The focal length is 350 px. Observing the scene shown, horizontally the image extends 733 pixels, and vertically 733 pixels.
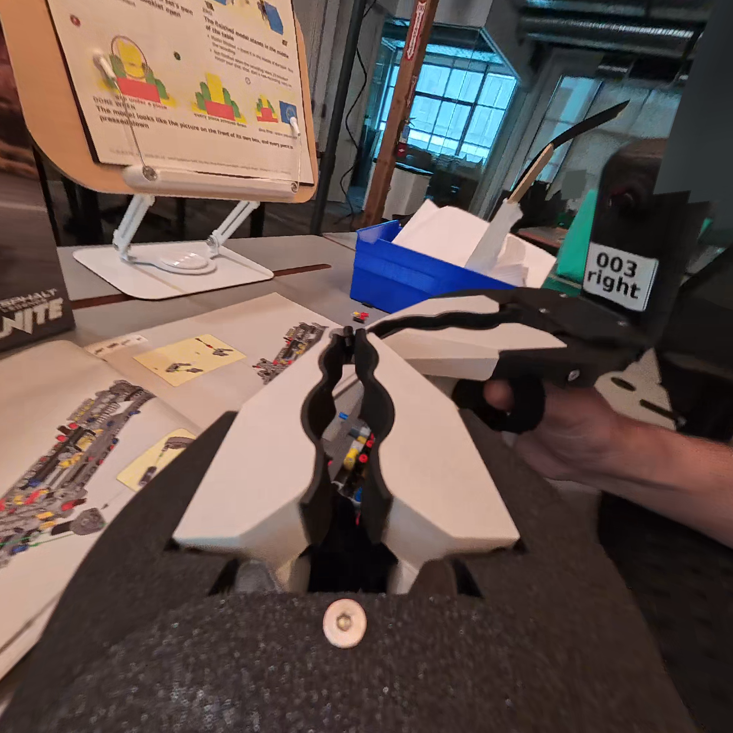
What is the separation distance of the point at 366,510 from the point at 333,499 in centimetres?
13.7

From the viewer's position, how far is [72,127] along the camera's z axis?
289mm

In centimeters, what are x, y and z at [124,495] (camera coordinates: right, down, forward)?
(-13.1, 7.0, 17.9)

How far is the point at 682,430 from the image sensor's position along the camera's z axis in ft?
3.211

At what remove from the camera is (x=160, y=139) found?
34.2 cm

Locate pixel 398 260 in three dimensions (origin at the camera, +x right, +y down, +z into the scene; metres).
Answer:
(0.043, -0.147, 0.504)

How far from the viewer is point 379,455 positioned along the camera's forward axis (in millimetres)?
80

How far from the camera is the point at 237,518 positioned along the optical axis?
0.066m

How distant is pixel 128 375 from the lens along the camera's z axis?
10.99 inches

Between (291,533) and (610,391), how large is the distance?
0.576 metres

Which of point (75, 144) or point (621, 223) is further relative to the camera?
point (75, 144)

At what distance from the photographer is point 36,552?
15.5 centimetres

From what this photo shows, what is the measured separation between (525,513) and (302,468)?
4.7cm

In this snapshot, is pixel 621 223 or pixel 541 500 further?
pixel 621 223

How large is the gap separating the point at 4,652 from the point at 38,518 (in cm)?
5.9

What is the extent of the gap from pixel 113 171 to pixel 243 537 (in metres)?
0.390

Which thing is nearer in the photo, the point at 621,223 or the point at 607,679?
the point at 607,679

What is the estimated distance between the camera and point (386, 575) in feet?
0.609

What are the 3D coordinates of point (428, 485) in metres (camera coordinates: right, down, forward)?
(0.013, 0.026, 0.075)

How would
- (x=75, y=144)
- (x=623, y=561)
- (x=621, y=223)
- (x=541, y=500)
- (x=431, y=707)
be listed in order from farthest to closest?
1. (x=75, y=144)
2. (x=623, y=561)
3. (x=621, y=223)
4. (x=541, y=500)
5. (x=431, y=707)

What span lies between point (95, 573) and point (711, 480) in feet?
1.114

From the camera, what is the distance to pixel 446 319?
0.624 ft

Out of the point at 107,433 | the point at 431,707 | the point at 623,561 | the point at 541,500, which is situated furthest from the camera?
the point at 623,561
